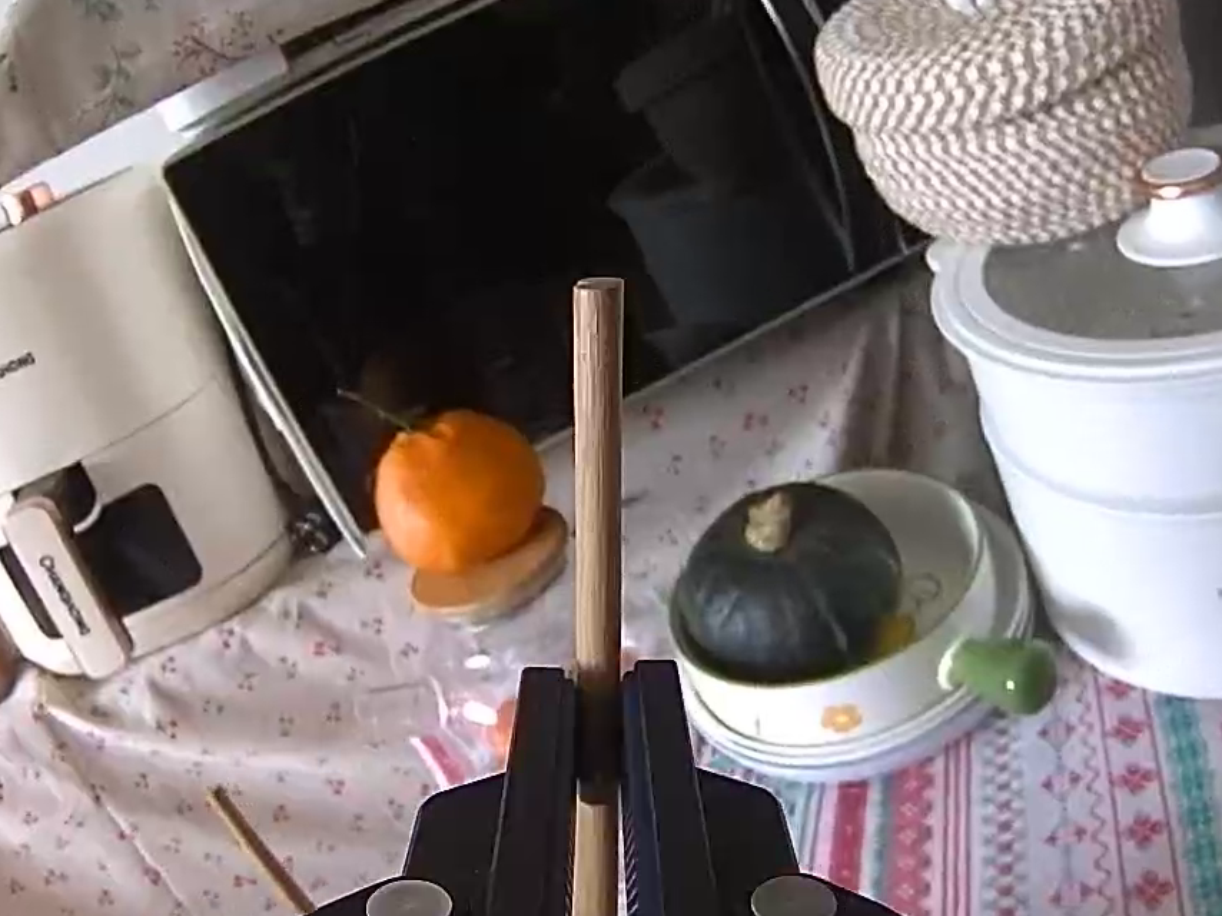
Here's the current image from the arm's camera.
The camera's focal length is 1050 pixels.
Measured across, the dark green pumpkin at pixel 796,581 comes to 10 centimetres.
